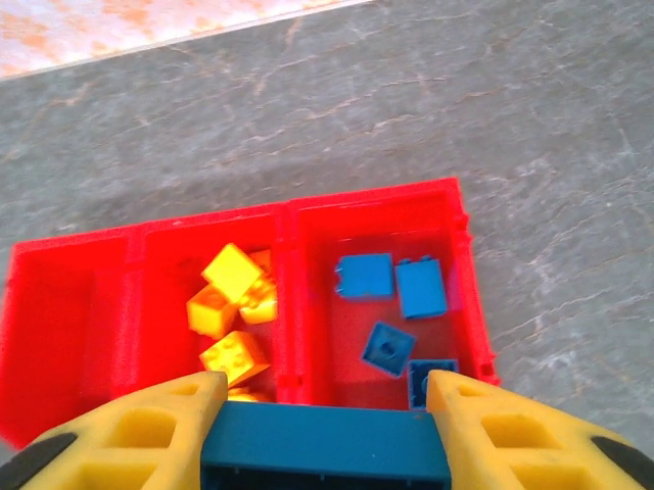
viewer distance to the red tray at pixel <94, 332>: 15.0 inches
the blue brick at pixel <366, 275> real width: 1.5 inches
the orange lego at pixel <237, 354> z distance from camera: 11.9 inches
